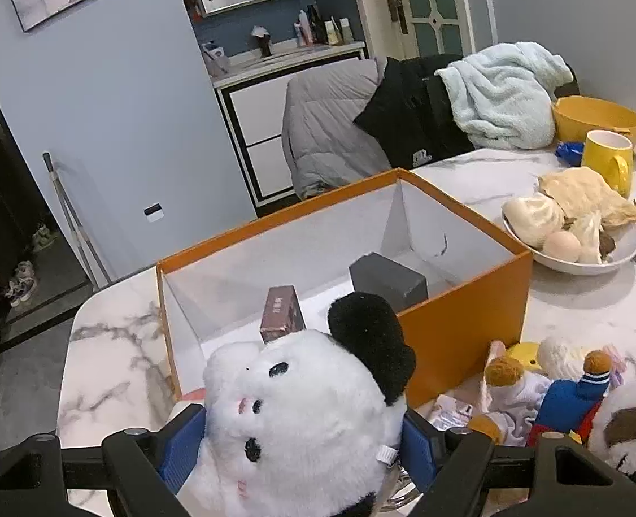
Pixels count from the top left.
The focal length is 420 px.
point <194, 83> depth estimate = 67.2 inches
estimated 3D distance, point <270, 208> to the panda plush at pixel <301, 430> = 83.5 inches
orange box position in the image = <465, 329>
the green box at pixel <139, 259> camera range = no green box in this image
